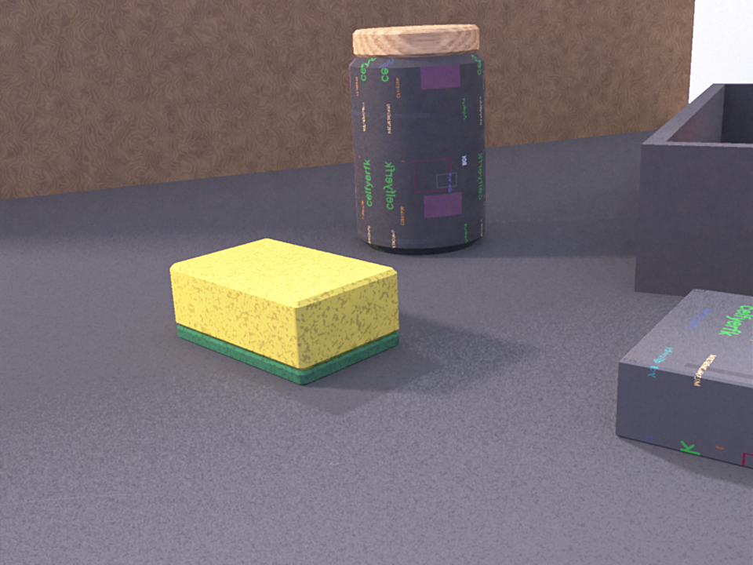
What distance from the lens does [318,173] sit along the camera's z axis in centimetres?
79.6

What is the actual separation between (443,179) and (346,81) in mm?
345

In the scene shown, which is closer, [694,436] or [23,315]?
[694,436]

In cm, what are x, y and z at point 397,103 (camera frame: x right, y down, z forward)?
(1.2, -10.1, 49.6)

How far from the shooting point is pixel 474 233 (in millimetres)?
532

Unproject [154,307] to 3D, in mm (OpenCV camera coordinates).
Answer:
(-115, 13, 456)

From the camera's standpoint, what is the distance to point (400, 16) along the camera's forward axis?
82.4 centimetres

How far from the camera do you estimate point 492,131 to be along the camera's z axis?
0.891m

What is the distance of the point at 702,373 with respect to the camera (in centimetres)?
28.0

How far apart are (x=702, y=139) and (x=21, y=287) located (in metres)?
0.428

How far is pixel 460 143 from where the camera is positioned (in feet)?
1.666

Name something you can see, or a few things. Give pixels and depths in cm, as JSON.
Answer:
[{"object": "sponge", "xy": [287, 308], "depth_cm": 34.6}]

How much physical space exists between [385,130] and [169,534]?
30.2 cm

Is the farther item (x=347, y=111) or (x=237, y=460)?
(x=347, y=111)

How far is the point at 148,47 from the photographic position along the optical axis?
2.470ft

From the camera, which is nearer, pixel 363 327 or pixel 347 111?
pixel 363 327

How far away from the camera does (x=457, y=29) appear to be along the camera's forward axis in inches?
19.42

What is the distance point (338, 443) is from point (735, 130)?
49.7cm
